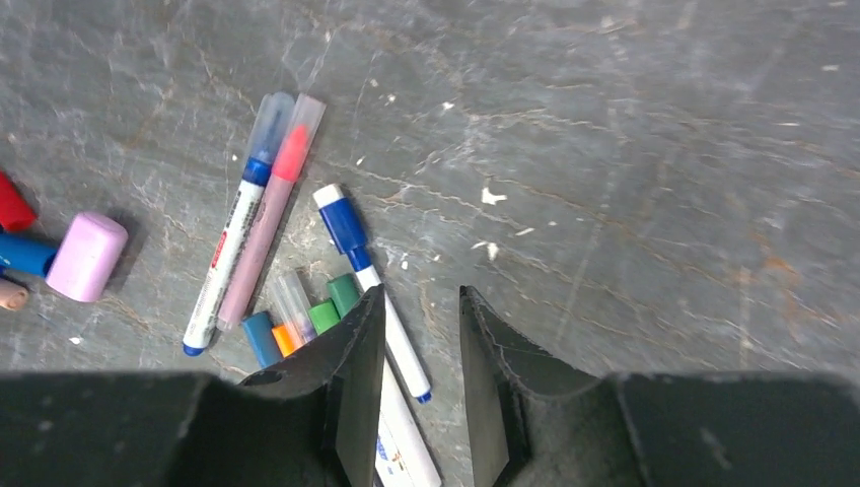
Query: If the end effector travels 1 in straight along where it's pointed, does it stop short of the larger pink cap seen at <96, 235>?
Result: yes
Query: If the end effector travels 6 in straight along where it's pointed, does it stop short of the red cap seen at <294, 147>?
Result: no
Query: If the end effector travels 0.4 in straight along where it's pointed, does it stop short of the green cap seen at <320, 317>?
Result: yes
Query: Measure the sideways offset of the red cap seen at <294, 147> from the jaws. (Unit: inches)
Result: 2.3 in to the left
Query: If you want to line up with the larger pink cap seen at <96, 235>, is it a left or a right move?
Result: left
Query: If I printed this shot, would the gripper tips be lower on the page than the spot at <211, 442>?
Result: no
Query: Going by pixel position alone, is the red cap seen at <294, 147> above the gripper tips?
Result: yes
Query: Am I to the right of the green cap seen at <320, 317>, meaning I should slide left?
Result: yes
